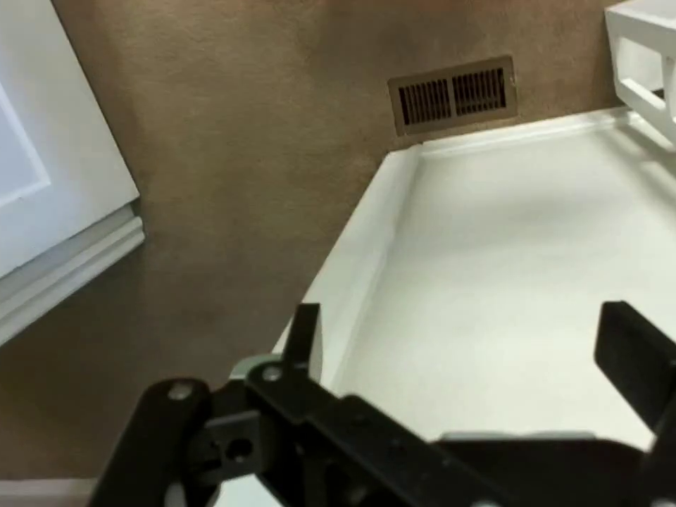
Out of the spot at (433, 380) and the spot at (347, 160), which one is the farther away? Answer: The spot at (347, 160).
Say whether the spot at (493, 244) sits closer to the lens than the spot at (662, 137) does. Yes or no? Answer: Yes.
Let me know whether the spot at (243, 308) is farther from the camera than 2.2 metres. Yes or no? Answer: No.
